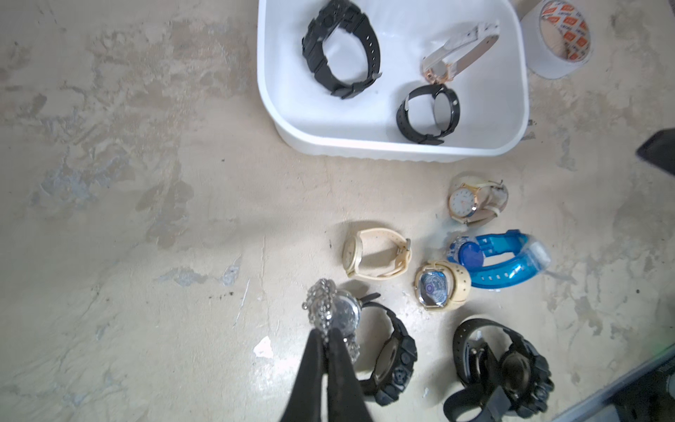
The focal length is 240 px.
Q: Is it the case that the surface at (448, 275) is closer to the camera than the tape roll seen at (559, 39)? Yes or no?
A: yes
Q: Is it the case that the surface at (563, 31) is closer to the camera than the surface at (381, 359)? Yes or no?
A: no
Q: Is it the case that the surface at (569, 391) is closer to the camera than the surface at (254, 321)? Yes or no?
A: no
Q: In the actual world, the tape roll seen at (559, 39) is how far from the surface at (533, 121), in cm? Use a full sentence.
A: The estimated distance from the surface at (533, 121) to the tape roll seen at (559, 39) is 12.5 cm.
